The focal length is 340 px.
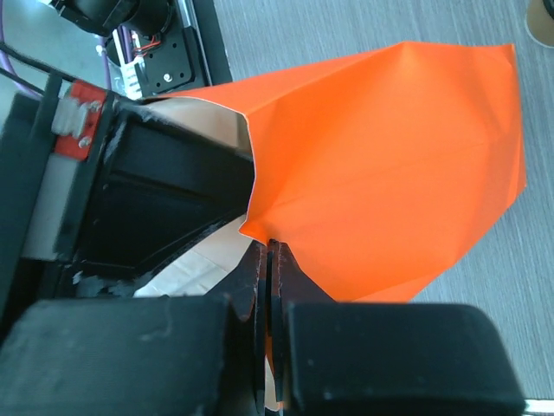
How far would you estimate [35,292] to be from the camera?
3.92 inches

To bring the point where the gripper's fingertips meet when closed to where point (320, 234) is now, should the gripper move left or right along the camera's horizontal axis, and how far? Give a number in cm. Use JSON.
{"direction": "right", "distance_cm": 2.3}

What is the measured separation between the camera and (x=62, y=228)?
9.3 centimetres

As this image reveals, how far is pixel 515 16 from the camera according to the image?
0.33 meters

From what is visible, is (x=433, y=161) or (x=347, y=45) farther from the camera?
(x=347, y=45)

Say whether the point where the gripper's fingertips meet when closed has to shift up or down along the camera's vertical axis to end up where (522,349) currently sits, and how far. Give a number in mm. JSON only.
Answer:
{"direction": "down", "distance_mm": 140}

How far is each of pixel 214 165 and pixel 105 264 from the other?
55 mm

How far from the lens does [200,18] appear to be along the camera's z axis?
1.469 feet

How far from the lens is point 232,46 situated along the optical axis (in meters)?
0.43

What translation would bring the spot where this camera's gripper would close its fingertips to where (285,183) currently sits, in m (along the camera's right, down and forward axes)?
(0.006, -0.029, 0.001)

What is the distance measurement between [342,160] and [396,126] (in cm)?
3.6

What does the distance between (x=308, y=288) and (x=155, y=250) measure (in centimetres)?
6.8

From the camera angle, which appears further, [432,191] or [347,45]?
[347,45]

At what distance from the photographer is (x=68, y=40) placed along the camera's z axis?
52.5 centimetres

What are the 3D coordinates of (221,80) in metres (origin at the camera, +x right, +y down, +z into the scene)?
(-0.076, -0.170, 0.451)

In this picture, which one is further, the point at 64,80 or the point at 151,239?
the point at 151,239

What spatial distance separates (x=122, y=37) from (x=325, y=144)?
469mm

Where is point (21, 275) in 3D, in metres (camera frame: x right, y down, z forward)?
(-0.071, 0.018, 0.092)

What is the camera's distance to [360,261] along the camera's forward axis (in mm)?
172

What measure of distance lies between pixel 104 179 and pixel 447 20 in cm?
38.5

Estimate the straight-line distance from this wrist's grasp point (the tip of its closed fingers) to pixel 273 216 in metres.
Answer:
0.01

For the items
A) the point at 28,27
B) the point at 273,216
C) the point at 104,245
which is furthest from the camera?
the point at 28,27

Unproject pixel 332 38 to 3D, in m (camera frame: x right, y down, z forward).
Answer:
(0.063, -0.196, 0.392)

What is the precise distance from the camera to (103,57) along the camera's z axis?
0.49 meters

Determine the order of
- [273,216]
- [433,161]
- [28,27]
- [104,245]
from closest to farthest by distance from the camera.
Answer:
1. [104,245]
2. [273,216]
3. [433,161]
4. [28,27]

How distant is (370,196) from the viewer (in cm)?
16.7

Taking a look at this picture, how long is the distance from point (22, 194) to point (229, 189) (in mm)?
76
